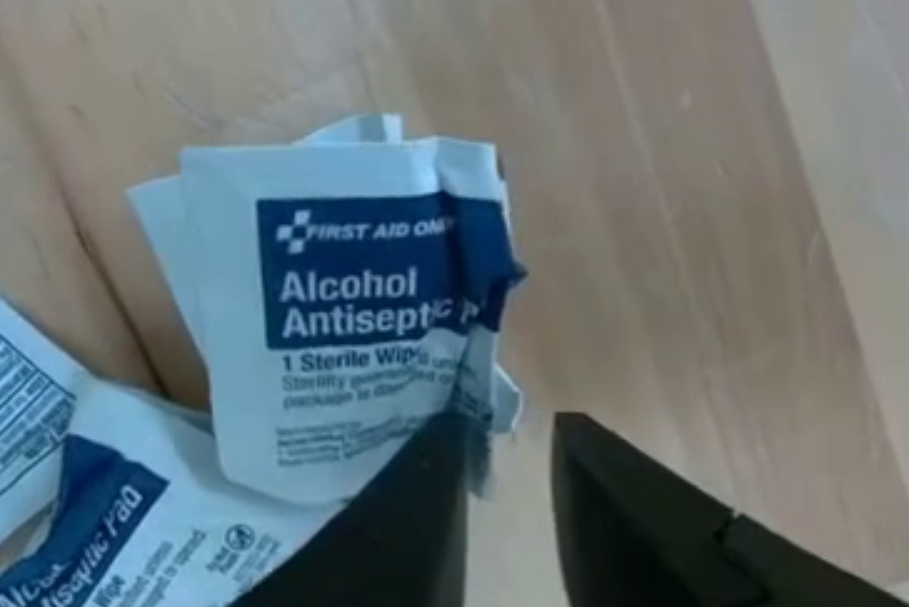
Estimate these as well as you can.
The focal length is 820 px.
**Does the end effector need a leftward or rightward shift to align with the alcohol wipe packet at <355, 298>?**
left

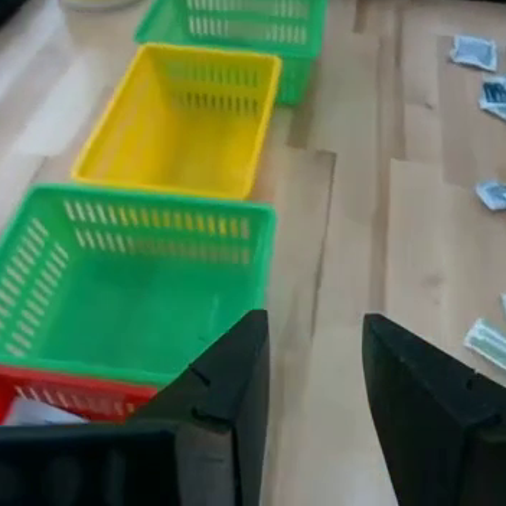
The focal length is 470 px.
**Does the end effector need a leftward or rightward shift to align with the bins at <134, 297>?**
left

